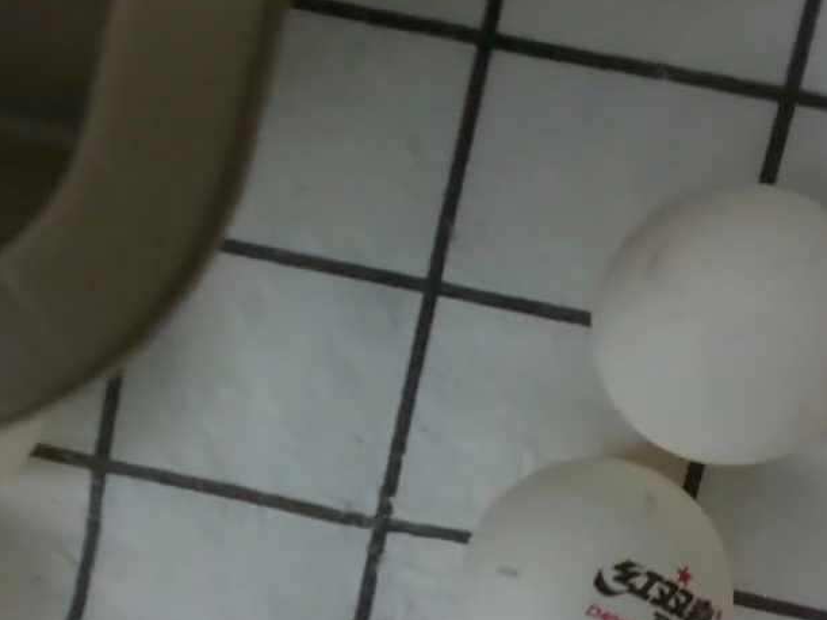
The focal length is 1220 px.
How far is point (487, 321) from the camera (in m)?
0.197
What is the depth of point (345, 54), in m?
0.195
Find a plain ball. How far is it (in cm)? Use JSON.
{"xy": [738, 316], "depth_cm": 16.0}
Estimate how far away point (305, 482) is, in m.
0.202
